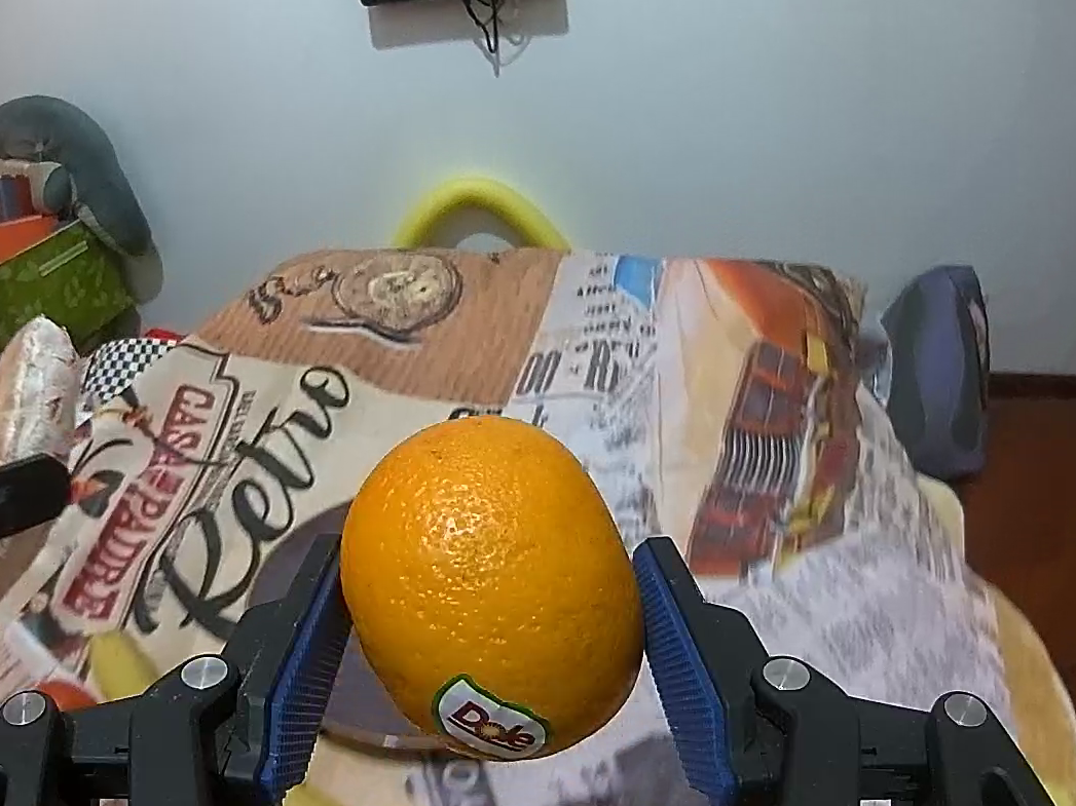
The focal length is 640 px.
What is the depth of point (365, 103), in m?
1.252
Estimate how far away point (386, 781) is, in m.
0.247
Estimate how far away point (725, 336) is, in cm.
49.4
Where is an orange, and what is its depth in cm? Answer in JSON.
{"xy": [492, 590], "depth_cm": 8.8}
